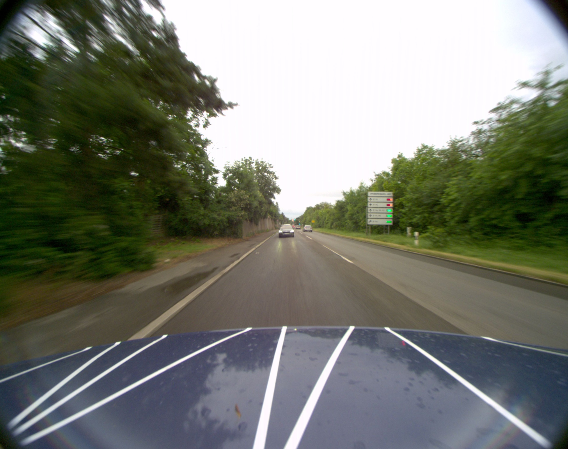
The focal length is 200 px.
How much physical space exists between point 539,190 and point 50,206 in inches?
668

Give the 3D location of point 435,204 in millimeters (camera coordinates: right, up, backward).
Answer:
(11773, 1758, -15601)

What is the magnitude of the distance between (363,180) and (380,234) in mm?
13571

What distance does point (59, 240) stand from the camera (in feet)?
13.7

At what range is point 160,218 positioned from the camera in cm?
1375

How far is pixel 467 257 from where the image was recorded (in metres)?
9.67

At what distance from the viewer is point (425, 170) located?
62.1ft

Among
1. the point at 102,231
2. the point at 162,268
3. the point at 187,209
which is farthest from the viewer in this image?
the point at 187,209

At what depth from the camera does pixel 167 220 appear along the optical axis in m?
14.4

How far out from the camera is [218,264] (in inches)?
306

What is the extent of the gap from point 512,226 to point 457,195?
10.2 ft

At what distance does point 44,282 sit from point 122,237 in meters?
2.05

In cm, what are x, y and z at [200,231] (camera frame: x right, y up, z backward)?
(-621, -35, -1470)

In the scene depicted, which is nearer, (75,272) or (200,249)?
(75,272)

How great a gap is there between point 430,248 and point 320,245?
22.6 feet

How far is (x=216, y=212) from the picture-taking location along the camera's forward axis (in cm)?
1516

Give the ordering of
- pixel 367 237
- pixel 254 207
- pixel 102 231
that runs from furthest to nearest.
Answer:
pixel 367 237 > pixel 254 207 > pixel 102 231

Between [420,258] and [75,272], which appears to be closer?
[75,272]

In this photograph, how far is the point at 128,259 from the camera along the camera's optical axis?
5.57 metres

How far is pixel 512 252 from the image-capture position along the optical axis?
8.96m

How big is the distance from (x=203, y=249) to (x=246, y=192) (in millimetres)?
7765

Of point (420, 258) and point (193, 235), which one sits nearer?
point (420, 258)

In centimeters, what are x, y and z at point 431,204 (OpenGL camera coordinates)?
(1155, 175, -1569)
